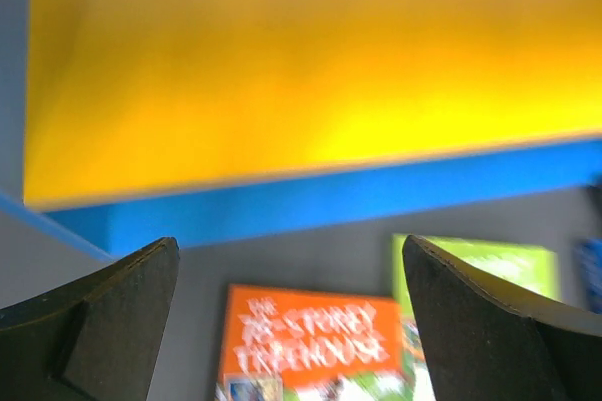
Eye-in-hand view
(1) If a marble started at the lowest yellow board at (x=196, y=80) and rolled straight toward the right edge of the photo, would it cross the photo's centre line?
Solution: yes
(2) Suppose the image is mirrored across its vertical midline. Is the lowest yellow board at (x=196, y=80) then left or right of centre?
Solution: right
